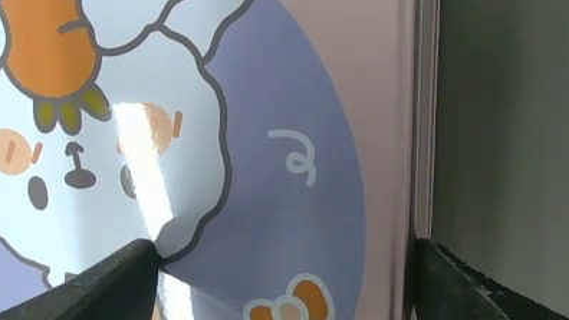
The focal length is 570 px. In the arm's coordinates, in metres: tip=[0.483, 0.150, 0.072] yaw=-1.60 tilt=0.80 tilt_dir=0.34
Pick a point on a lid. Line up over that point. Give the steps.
Lid: pixel (276, 307)
Spot straight below the gripper: (283, 251)
Offset right in the picture ≈ 0.002 m
Offset up in the picture ≈ -0.011 m
Picture right, in the arm's axes = (cos(yaw), sin(yaw)) = (cos(-1.60), sin(-1.60)) = (-0.029, -1.000)
Picture up, in the arm's axes = (-sin(yaw), cos(yaw)) = (1.000, -0.029)
Move = offset right * picture right + offset up * picture up = 0.002 * (-0.029, -1.000) + (-0.011) * (1.000, -0.029) = (-0.011, -0.002) m
Goal = tip + move = (0.483, 0.150) + (-0.011, -0.002) = (0.472, 0.148) m
Distance to move = sqrt((-0.011)^2 + (-0.002)^2) = 0.011 m
Lined up before the move (within 0.02 m)? 0.011 < 0.02, so yes
